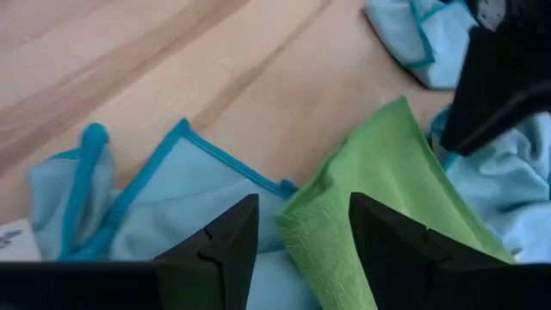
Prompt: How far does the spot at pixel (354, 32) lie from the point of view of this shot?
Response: 0.283 m.

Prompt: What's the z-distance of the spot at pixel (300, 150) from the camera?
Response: 0.198 m.

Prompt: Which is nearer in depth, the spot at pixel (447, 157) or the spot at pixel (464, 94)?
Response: The spot at pixel (464, 94).

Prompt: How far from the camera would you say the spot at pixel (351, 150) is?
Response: 0.200 m.

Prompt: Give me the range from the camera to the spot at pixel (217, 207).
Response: 0.140 m.

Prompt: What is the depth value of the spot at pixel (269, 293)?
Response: 0.147 m.

